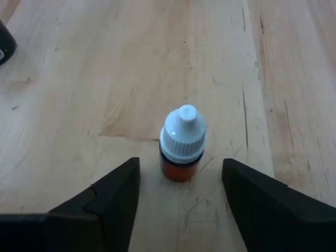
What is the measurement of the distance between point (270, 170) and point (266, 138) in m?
0.02

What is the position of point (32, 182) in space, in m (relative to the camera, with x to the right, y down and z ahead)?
(-0.066, 0.027, 0.108)

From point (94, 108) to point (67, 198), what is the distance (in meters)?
0.05

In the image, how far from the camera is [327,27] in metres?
0.16

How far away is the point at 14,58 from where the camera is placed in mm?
145

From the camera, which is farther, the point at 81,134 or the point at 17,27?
the point at 17,27

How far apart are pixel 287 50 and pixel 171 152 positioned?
117 millimetres

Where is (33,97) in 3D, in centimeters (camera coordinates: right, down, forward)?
(-7.9, -1.7, 13.1)

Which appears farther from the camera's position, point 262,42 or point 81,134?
point 262,42

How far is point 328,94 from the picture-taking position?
0.13 metres

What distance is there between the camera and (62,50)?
0.487ft

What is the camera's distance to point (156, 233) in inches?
3.86

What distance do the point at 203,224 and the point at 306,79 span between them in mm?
106

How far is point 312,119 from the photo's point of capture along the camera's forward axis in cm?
12.5

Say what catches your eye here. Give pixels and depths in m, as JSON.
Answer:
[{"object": "small bottle", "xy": [182, 143], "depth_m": 0.077}]

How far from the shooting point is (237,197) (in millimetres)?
91

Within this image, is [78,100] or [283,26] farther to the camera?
[283,26]

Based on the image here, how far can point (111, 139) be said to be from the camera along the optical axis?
119 millimetres
